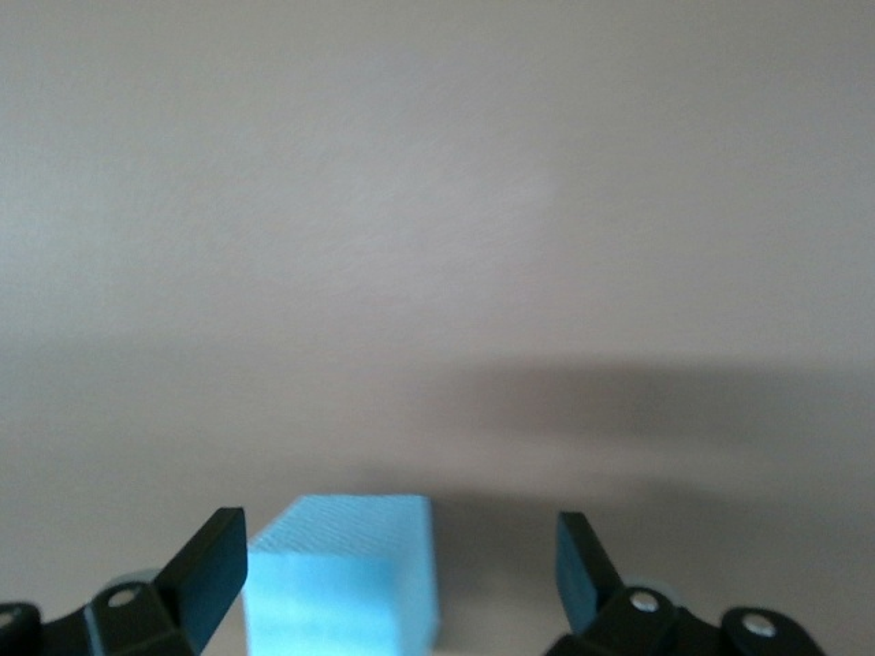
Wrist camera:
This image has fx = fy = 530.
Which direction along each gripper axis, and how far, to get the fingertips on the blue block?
left: 2.2 centimetres, down: 2.8 centimetres, forward: 1.1 centimetres
